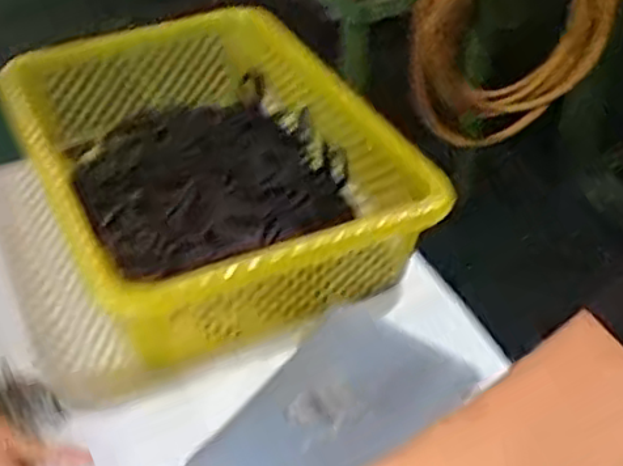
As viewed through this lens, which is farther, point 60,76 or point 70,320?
point 60,76

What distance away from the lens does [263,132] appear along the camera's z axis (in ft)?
2.47

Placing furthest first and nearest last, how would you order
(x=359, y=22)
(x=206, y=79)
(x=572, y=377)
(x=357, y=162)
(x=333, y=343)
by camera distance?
(x=359, y=22) > (x=206, y=79) > (x=357, y=162) > (x=333, y=343) > (x=572, y=377)

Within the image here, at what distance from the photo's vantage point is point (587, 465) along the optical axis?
0.33 metres

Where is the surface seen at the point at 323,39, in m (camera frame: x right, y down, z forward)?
(0.022, -0.357, 1.545)

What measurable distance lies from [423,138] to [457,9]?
0.27 m

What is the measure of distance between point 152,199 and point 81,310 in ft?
0.42

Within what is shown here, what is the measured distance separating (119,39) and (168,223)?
200mm

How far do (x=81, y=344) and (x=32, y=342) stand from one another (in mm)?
34

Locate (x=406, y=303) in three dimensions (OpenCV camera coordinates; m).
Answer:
(0.069, 0.051, 0.606)

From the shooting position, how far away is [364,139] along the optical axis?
0.66 meters

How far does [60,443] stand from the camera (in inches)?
19.37

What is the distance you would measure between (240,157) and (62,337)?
23.3cm

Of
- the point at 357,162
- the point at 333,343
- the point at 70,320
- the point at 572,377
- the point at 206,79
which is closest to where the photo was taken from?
the point at 572,377

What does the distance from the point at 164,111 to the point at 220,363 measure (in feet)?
1.04

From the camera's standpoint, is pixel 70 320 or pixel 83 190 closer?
pixel 70 320

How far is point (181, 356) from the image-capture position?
22.39 inches

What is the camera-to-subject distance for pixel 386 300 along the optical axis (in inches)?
24.26

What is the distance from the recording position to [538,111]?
1509mm

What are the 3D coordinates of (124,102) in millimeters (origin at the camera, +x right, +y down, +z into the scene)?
(-176, -123, 776)

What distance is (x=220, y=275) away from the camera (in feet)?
1.68

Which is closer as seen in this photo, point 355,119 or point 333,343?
point 333,343

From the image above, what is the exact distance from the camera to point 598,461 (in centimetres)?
32.5
